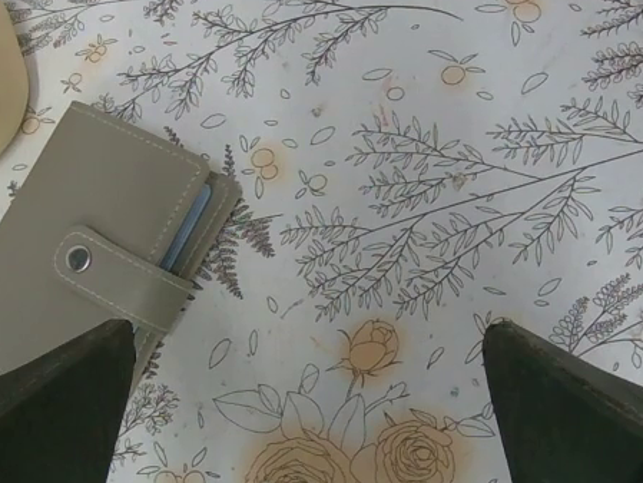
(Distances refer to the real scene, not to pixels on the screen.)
Calculate the distance from pixel (178, 179) to pixel (595, 274). Round it. Use a full sentence.
Answer:
A straight line from pixel (178, 179) to pixel (595, 274) would be 15 cm long.
What's the distance from my viewpoint to pixel (49, 465)? Round it. Use a full sentence.
Answer:
Pixel (49, 465) sits 10 cm from the camera.
How far does pixel (300, 165) lie from the point of view of this shot? Round it. Use a full sentence.
Answer:
Seen from the camera, pixel (300, 165) lies at a depth of 24 cm.
